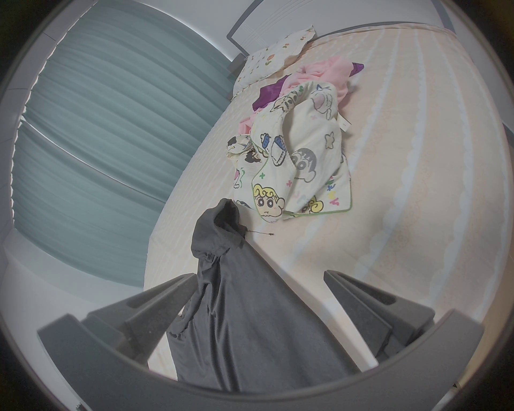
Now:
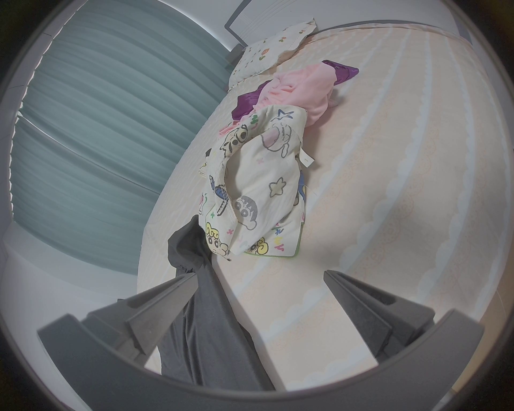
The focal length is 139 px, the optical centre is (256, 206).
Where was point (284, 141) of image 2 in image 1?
[327, 106]
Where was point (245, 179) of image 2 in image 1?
[300, 134]
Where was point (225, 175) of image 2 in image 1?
[282, 128]
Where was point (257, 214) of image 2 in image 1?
[316, 163]
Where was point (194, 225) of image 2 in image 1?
[226, 204]
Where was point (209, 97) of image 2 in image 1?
[213, 106]
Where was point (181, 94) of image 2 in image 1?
[186, 102]
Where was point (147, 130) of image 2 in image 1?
[153, 137]
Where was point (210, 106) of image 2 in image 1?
[214, 115]
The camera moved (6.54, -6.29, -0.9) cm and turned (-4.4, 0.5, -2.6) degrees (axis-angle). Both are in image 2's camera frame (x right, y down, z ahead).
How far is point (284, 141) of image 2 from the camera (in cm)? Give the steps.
In image 1: (327, 106)
Lens distortion: too large to triangulate
Depth by eye ~ 14.0 cm
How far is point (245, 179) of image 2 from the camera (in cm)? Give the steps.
In image 1: (300, 134)
Lens distortion: too large to triangulate
Depth by eye ~ 14.5 cm
